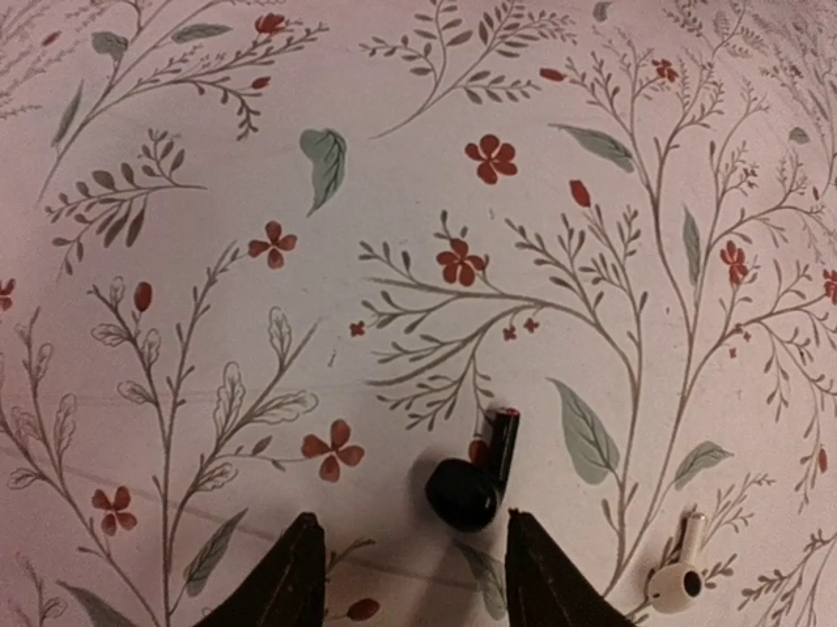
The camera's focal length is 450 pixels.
[request] Which has fewer pixel columns between it and the image's right edge: the tiny black earbud at pixel (463, 493) or the white earbud at pixel (675, 584)?
[reply] The white earbud.
[request] If I crop a thin strip at a time from the right side, which of the tiny black earbud at pixel (463, 493) or the white earbud at pixel (675, 584) stays in the picture longer?
[reply] The tiny black earbud.
